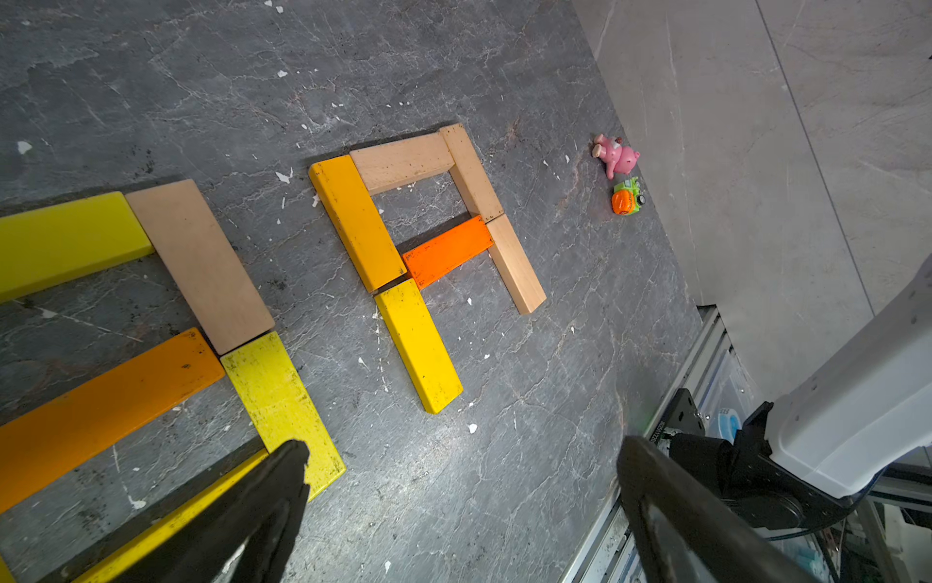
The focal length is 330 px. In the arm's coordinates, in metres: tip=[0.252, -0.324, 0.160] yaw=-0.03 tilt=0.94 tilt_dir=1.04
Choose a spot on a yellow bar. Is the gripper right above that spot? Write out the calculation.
Yellow bar: pixel (79, 251)
Spot straight below the gripper: (340, 426)
Error right in the image ≈ -0.130 m
Error up in the image ≈ 0.077 m
Image right, in the arm's axes = (cos(yaw), sin(yaw)) = (cos(-0.03), sin(-0.03)) = (1.000, -0.030)
Image up, in the arm's axes = (-sin(yaw), cos(yaw)) = (0.030, 1.000)
Move = error right × image right + error up × image up = -0.130 × (1.000, -0.030) + 0.077 × (0.030, 1.000) = (-0.128, 0.081) m
Goal = tip + move = (0.252, -0.324) + (-0.128, 0.081) = (0.124, -0.243) m
Length of the move = √((-0.128)² + 0.081²) = 0.151 m
Lined up (within 0.02 m)? 0.151 ≥ 0.02, so no
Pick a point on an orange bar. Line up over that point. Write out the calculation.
Orange bar: pixel (464, 241)
Spot straight below the gripper: (340, 426)
Error right in the image ≈ 0.083 m
Error up in the image ≈ 0.134 m
Image right, in the arm's axes = (cos(yaw), sin(yaw)) = (cos(-0.03), sin(-0.03)) = (1.000, -0.030)
Image up, in the arm's axes = (-sin(yaw), cos(yaw)) = (0.030, 1.000)
Move = error right × image right + error up × image up = 0.083 × (1.000, -0.030) + 0.134 × (0.030, 1.000) = (0.087, 0.132) m
Goal = tip + move = (0.252, -0.324) + (0.087, 0.132) = (0.339, -0.192) m
Length of the move = √(0.087² + 0.132²) = 0.158 m
Lined up to begin with (within 0.02 m)? 0.158 ≥ 0.02, so no
